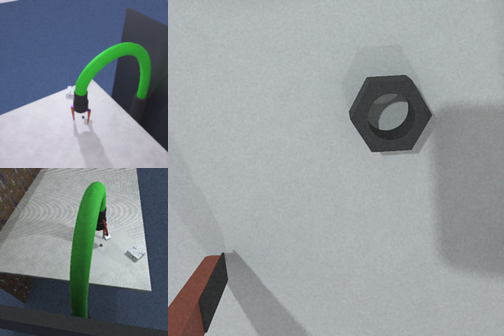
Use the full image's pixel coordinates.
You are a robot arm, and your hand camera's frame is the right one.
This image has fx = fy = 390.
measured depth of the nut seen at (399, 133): 9.2 centimeters
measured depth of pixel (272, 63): 9.2 centimeters
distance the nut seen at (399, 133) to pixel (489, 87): 2.5 centimeters
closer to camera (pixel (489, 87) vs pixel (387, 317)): pixel (489, 87)
